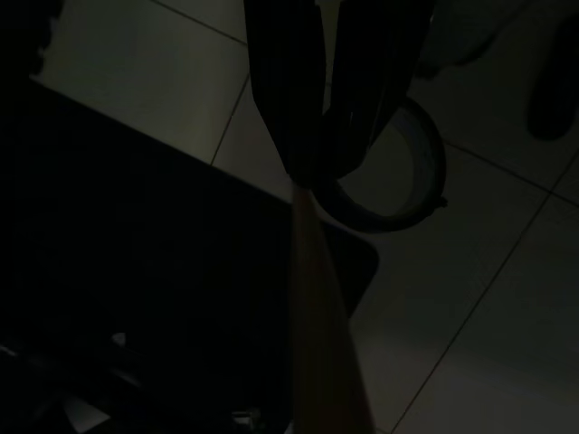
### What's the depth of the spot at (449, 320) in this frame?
About 732 mm.

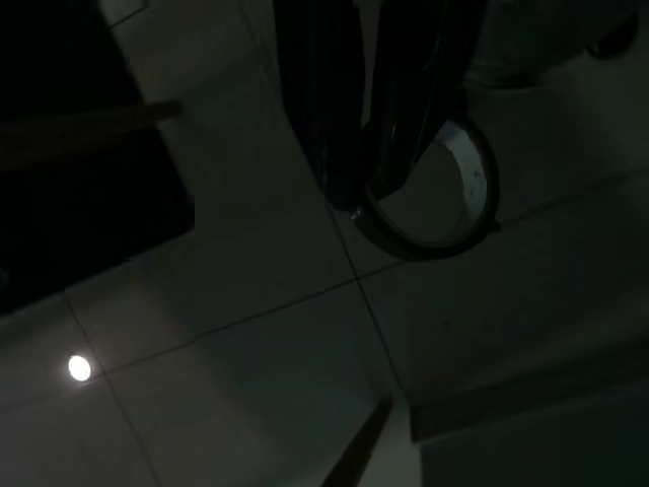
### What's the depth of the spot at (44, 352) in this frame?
About 960 mm.

